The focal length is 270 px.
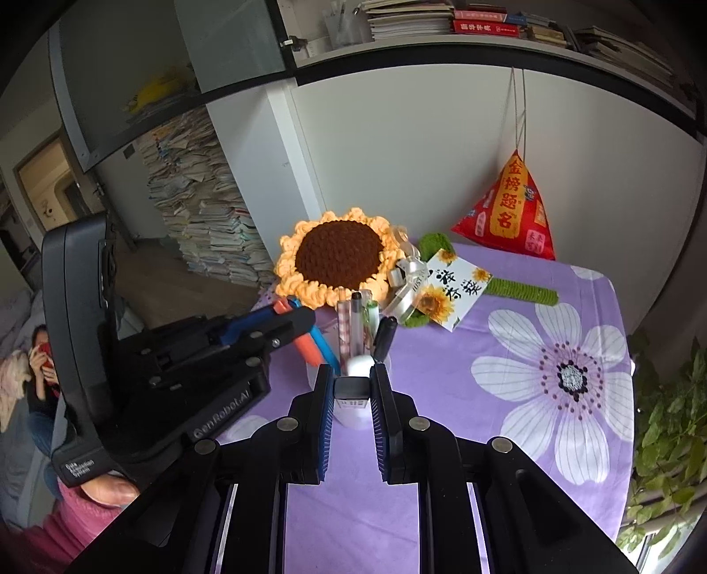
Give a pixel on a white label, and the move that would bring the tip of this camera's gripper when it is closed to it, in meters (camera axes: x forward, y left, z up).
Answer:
(353, 403), offset (-0.009, 0.000, -0.011)

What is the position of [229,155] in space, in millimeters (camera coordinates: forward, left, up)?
(651, 353, 423)

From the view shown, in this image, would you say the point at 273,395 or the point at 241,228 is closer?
the point at 273,395

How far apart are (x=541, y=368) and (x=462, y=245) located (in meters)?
0.25

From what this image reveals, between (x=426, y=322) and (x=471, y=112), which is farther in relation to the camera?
(x=471, y=112)

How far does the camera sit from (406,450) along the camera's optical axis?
73 millimetres

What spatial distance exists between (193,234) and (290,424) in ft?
4.83

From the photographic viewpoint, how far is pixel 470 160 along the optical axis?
48.6 centimetres

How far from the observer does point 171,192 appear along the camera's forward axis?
1.05 metres

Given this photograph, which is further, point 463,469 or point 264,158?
point 264,158

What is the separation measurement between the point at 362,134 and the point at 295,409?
62.2cm

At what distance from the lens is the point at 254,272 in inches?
48.04

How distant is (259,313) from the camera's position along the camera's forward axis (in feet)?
0.57

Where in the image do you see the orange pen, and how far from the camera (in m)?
(306, 348), 0.225 m

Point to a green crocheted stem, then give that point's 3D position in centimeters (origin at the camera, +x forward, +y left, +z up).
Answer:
(522, 291), at (31.9, -23.3, 1.4)

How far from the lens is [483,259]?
39.5cm

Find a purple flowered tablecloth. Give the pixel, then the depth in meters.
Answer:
(507, 353), 0.285 meters

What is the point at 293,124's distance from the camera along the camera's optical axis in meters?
0.57

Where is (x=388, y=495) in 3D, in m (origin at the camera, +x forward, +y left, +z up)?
(0.212, -0.036, -0.186)

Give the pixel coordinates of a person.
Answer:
(39,366)

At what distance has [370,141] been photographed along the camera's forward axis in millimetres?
549

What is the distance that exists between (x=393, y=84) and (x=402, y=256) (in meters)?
0.39
